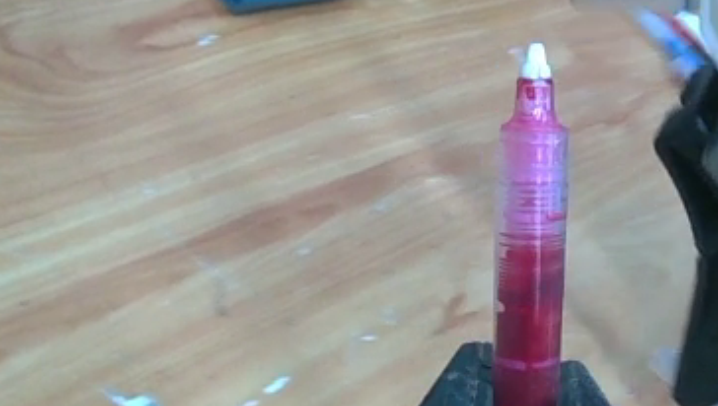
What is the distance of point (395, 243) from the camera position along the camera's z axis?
1.093 ft

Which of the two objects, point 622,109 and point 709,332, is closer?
point 709,332

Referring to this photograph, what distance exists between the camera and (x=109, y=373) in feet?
0.89

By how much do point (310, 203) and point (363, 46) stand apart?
3.71 inches

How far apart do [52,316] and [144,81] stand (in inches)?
4.06

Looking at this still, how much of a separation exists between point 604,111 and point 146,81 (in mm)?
216

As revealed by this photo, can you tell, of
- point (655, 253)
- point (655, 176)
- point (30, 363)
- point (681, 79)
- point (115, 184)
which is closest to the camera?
point (30, 363)

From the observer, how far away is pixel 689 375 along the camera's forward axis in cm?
28.8

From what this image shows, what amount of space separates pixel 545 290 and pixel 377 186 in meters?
0.24

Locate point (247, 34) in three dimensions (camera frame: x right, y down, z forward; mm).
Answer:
(-43, -69, 374)

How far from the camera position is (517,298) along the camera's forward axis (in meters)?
0.11

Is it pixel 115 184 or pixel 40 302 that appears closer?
pixel 40 302

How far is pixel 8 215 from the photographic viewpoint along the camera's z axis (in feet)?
0.96

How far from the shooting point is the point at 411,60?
398mm

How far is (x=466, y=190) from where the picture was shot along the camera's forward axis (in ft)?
1.18

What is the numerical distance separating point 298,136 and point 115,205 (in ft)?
0.25

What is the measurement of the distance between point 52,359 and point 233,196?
8.6 cm

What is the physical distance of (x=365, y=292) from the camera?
12.42 inches

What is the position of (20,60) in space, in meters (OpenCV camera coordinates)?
(-0.116, -0.049, 0.332)

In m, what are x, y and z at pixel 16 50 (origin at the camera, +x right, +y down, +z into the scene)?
(-0.118, -0.053, 0.334)

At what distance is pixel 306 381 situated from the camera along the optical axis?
0.29 meters

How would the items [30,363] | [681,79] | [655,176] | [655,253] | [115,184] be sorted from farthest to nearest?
[681,79] → [655,176] → [655,253] → [115,184] → [30,363]

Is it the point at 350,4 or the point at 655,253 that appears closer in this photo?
the point at 655,253
